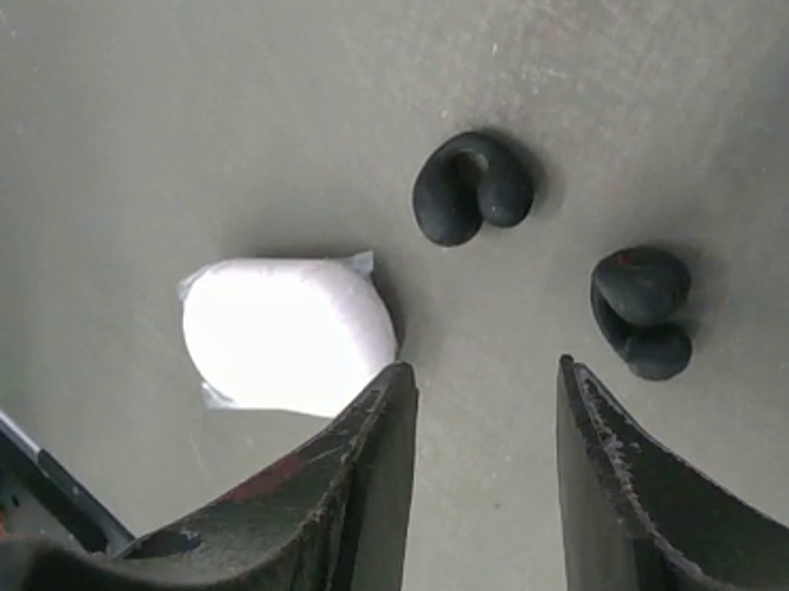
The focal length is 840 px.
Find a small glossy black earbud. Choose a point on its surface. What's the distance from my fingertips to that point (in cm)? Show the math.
Where the fingertips would meet: pixel (486, 381), depth: about 14.9 cm
Small glossy black earbud: pixel (642, 282), depth: about 15.6 cm
Ahead = object depth - fingertip depth = 15.6 - 14.9 = 0.7 cm
Right of the fingertips: about 2.9 cm
Down from the fingertips: about -1.7 cm
Straight-line distance = sqrt(ahead^2 + right^2 + down^2) = sqrt(0.7^2 + 2.9^2 + (-1.7)^2) = 3.4 cm
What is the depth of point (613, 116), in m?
0.162
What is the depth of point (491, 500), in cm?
21.7
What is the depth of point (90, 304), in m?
0.295
